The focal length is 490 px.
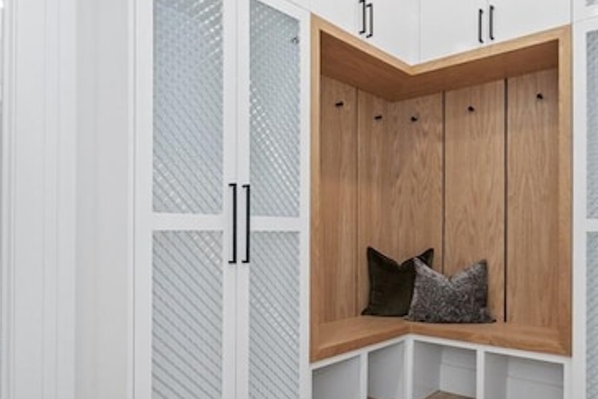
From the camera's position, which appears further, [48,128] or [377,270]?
[377,270]

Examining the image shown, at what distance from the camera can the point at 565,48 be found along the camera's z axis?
2.16 metres

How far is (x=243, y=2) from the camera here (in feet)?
6.26

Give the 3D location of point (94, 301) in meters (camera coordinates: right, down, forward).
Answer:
(-0.68, 0.35, 1.71)

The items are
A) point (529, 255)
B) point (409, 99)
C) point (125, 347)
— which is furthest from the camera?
point (409, 99)

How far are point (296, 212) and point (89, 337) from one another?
35.6 inches

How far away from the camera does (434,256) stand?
3.02 meters

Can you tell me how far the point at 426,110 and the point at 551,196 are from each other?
39.1 inches

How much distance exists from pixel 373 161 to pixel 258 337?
5.39 ft

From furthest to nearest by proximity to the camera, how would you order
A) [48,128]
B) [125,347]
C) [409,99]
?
[409,99] → [48,128] → [125,347]

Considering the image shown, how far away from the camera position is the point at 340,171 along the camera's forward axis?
9.82 ft

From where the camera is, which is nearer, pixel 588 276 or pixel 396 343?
pixel 588 276

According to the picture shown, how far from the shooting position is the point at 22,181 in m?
1.73

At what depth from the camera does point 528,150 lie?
2.67m

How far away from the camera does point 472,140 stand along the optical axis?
9.57 feet

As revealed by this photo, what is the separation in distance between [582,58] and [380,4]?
1.06 m

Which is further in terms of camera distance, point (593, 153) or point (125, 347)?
point (593, 153)

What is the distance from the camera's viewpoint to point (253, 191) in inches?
76.3

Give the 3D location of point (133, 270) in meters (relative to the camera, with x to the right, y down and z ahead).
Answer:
(-0.50, 0.22, 1.55)

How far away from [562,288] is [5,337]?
222cm

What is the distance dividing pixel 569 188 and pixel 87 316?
204 cm

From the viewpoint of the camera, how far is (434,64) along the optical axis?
269 cm

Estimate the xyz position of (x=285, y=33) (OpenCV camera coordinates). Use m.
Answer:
(-0.05, -0.70, 2.12)
